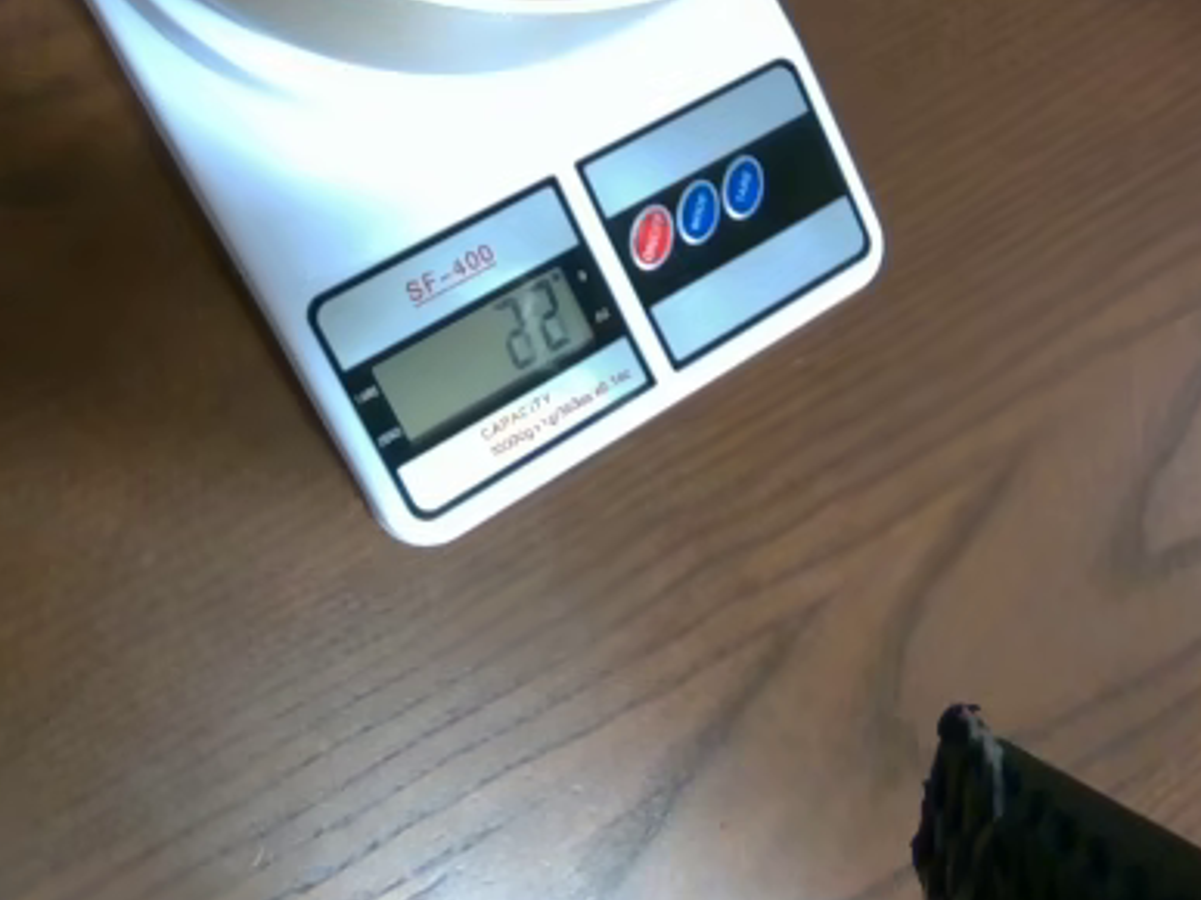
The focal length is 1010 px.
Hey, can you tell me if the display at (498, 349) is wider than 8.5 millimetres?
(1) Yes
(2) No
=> (1) Yes
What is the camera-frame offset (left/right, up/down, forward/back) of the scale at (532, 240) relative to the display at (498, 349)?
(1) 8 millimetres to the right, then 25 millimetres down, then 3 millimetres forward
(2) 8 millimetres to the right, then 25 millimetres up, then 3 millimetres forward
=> (2) 8 millimetres to the right, then 25 millimetres up, then 3 millimetres forward
